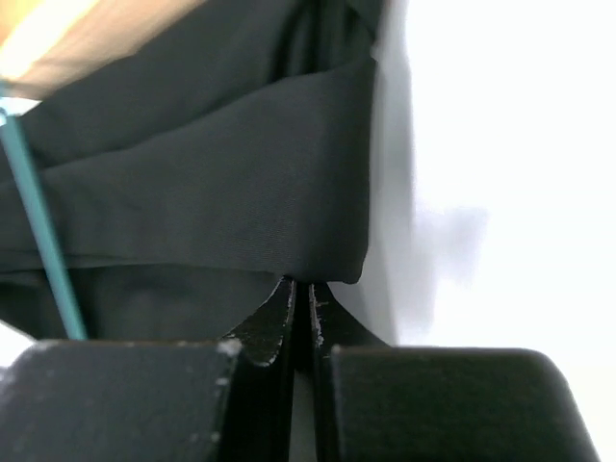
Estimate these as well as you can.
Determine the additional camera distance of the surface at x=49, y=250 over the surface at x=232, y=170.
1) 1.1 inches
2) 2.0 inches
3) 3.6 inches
3)
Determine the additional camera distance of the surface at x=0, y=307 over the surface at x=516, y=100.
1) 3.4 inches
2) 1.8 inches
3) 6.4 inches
3)
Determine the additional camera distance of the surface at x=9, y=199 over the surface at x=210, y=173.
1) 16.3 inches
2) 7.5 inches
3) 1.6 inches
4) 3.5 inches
4)
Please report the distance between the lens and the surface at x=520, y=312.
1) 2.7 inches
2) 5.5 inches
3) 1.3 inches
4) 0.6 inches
2)
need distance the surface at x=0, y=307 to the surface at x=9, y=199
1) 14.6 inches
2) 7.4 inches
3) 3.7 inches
3)
